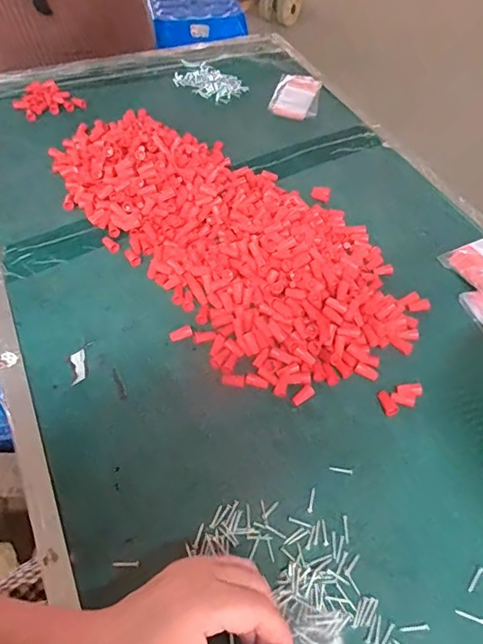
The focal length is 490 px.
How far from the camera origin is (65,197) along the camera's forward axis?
628 mm

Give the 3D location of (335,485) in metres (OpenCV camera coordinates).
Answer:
(0.079, 0.137, 0.412)

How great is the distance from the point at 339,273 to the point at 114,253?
261mm

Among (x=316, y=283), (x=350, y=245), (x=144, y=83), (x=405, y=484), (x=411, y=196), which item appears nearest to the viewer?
(x=405, y=484)

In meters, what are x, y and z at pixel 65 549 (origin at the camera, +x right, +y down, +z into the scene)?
(-0.134, 0.173, 0.375)

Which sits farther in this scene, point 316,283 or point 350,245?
point 350,245

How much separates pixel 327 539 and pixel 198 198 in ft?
1.328

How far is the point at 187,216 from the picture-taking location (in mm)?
584

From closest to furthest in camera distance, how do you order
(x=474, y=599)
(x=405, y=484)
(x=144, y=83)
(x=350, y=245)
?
(x=474, y=599), (x=405, y=484), (x=350, y=245), (x=144, y=83)

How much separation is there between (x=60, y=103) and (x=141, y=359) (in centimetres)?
51.2

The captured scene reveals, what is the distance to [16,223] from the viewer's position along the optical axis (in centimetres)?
60.3

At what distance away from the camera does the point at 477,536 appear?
39.1cm

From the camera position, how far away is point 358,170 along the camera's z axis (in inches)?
28.03

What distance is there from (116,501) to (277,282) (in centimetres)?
26.2

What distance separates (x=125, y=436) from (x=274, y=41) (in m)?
0.850

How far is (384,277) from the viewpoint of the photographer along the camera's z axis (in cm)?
56.7

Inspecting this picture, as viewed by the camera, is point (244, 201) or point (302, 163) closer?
point (244, 201)

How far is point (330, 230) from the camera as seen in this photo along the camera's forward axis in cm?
59.3

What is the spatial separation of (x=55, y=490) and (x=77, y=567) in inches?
2.51

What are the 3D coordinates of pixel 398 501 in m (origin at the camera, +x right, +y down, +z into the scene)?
(0.129, 0.148, 0.406)

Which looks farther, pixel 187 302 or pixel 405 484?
pixel 187 302

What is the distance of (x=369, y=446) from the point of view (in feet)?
1.428

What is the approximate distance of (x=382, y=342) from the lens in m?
0.497
